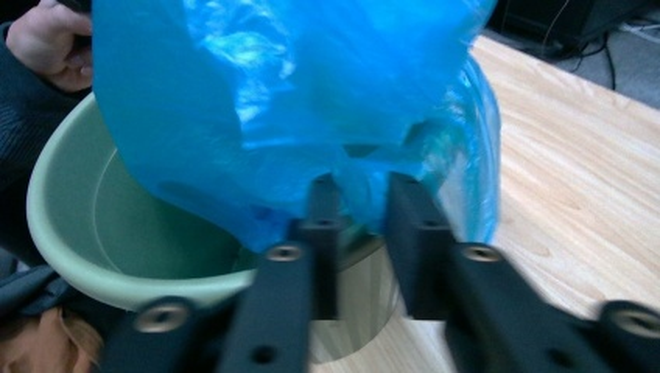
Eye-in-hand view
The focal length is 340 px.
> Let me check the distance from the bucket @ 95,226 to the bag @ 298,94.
~5.8 inches
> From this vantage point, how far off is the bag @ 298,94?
3.7 inches from the camera.
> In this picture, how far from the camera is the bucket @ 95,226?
6.9 inches, roughly.
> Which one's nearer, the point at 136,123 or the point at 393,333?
The point at 136,123, by the look of it.
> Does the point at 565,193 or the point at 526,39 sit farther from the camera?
The point at 526,39 is farther.
